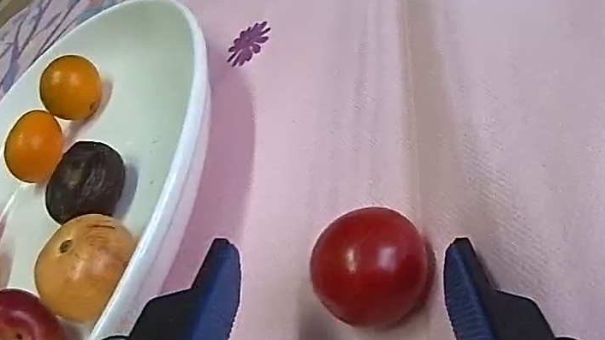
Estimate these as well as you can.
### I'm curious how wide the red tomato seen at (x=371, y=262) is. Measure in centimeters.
2.9

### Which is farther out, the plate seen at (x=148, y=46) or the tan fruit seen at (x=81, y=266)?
plate

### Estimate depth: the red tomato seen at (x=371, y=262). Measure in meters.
0.120

